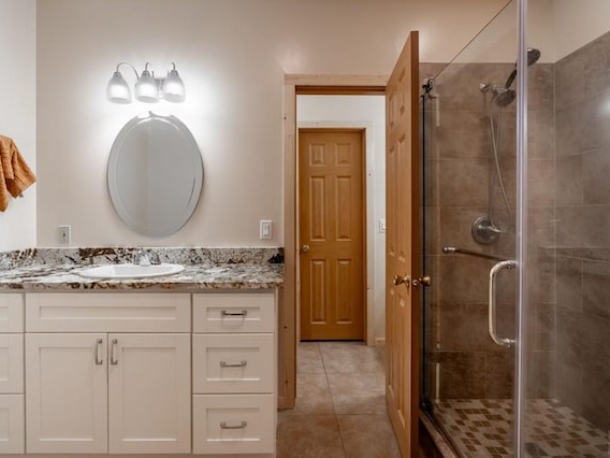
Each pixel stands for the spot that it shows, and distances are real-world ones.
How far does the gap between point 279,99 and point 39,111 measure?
1444 millimetres

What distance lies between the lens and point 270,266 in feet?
7.58

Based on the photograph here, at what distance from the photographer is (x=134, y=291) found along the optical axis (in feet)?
5.87

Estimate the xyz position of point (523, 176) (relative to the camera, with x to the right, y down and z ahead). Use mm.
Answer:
(792, -189, 1441)

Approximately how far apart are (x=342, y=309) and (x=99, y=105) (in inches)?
102

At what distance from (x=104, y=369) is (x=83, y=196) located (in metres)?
1.14

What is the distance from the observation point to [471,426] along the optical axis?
6.15 feet

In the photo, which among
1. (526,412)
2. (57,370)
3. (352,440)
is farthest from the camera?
(352,440)

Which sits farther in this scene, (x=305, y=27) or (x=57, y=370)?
(x=305, y=27)

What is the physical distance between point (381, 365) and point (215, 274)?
1.82 meters

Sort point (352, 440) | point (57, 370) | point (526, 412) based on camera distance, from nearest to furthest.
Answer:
point (526, 412), point (57, 370), point (352, 440)

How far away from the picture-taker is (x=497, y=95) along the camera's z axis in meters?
1.78

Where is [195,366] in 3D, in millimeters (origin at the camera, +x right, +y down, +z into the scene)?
(-487, 613, 1788)

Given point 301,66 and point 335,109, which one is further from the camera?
point 335,109

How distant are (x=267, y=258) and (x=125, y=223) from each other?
35.2 inches

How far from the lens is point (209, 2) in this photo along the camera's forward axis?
95.2 inches

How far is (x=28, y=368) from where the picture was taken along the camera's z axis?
1779 mm

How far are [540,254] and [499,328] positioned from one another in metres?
0.36

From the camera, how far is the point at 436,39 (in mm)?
2445

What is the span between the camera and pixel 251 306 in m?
1.79

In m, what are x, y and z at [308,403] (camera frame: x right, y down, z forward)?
(0.02, 1.09, 2.50)

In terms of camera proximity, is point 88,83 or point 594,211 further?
point 88,83

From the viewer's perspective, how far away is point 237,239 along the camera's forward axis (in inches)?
96.3
